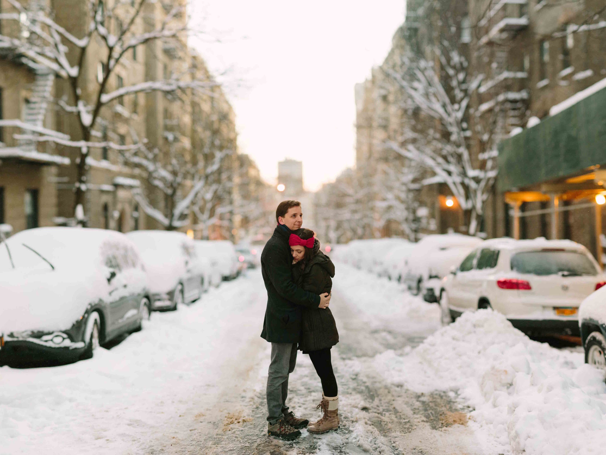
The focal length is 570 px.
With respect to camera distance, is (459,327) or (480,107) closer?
(459,327)

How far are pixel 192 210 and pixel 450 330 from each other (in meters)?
43.6

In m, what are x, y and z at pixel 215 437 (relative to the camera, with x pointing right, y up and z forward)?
(-0.76, -1.82, 4.97)

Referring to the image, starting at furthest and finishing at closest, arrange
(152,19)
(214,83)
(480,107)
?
(480,107), (152,19), (214,83)

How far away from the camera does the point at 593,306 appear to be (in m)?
6.22

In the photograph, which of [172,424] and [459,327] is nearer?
[172,424]

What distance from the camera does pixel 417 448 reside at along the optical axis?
4714 millimetres

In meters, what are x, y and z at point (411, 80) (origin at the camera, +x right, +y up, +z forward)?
(4.38, 5.94, 23.05)

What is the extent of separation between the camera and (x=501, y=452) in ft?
14.8

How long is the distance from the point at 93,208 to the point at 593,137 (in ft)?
83.1

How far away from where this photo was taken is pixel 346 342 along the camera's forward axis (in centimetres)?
963

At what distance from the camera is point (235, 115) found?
3604 centimetres

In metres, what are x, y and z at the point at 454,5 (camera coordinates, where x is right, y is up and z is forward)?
(4.70, 6.89, 17.68)

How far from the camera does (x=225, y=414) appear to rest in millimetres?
5632

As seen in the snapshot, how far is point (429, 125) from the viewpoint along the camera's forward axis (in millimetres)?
23873

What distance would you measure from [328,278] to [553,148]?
1045 cm

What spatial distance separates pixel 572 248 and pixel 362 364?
4.16 meters

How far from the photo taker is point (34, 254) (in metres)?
8.16

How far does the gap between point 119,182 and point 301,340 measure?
1166 inches

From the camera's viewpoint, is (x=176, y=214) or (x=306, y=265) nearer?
(x=306, y=265)

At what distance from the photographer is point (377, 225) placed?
56371 millimetres

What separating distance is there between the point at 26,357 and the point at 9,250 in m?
2.01

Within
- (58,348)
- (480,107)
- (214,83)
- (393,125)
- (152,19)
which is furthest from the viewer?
(393,125)
